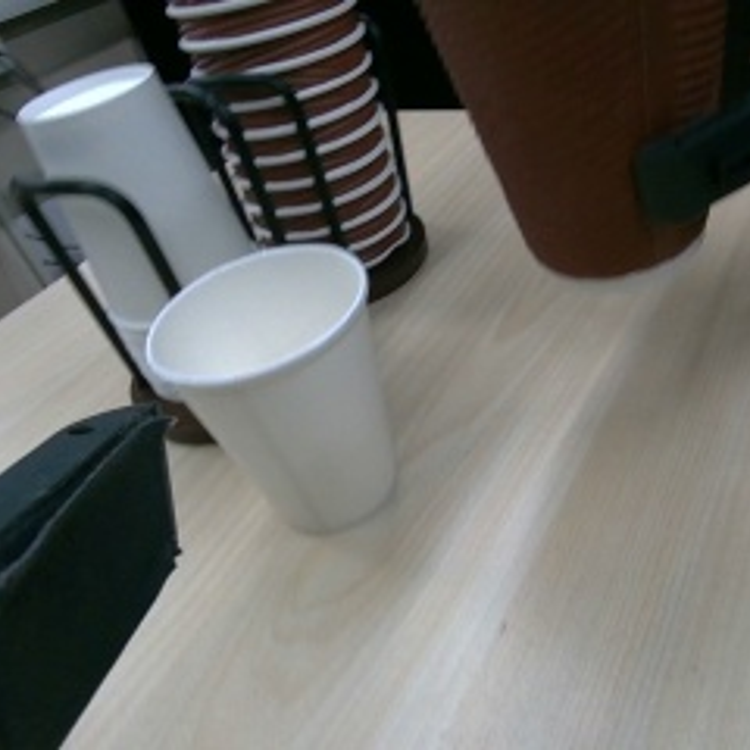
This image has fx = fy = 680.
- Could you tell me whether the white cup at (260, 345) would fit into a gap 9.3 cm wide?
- Yes.
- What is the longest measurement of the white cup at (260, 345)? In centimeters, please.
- 10.1 cm.
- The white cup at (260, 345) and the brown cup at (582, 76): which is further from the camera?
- The white cup.
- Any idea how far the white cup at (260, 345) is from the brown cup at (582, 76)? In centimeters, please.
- 15.0 cm.
